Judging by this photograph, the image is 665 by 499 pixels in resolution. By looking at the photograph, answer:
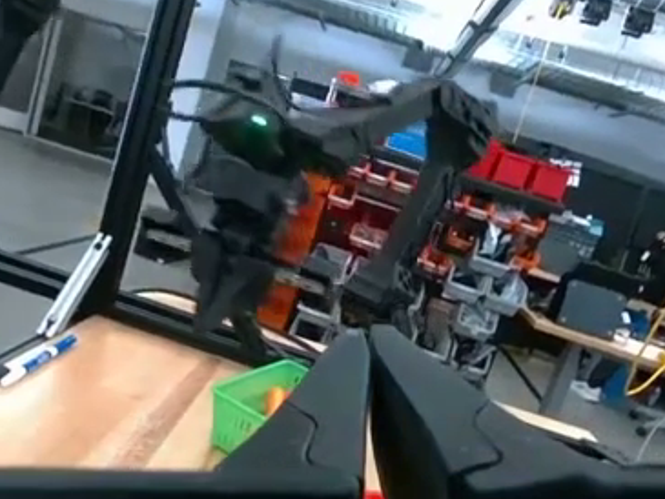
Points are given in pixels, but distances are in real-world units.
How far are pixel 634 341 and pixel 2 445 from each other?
2.298m

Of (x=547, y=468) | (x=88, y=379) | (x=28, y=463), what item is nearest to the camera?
(x=547, y=468)

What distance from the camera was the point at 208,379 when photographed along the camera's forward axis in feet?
2.187

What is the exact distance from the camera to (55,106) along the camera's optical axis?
14.397ft

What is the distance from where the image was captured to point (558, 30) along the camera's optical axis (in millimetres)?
4061

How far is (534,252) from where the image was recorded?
2.289 metres

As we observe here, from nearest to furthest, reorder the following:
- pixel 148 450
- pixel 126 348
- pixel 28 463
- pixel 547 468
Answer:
pixel 547 468, pixel 28 463, pixel 148 450, pixel 126 348

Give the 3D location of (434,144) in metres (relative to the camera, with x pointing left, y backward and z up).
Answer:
(-0.128, -0.760, 0.133)

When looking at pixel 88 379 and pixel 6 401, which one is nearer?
pixel 6 401

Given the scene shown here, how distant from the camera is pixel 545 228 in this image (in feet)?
7.407

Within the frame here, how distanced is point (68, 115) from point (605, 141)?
3.945 metres

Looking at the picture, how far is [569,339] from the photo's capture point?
219.7cm

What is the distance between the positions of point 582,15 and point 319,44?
1.811 m

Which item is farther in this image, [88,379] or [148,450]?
[88,379]

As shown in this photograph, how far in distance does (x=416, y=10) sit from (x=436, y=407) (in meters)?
4.625

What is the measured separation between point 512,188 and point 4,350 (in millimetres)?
1917

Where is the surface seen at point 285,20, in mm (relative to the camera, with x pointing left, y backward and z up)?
(365, -4461, 1733)

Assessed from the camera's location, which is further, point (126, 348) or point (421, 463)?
point (126, 348)

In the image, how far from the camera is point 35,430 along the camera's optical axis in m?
0.473

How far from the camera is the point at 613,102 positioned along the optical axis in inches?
167.89

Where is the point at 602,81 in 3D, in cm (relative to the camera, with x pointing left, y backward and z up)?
(-184.0, -412.8, 115.5)

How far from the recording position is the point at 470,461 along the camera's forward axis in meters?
0.061

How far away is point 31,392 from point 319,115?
0.376 m
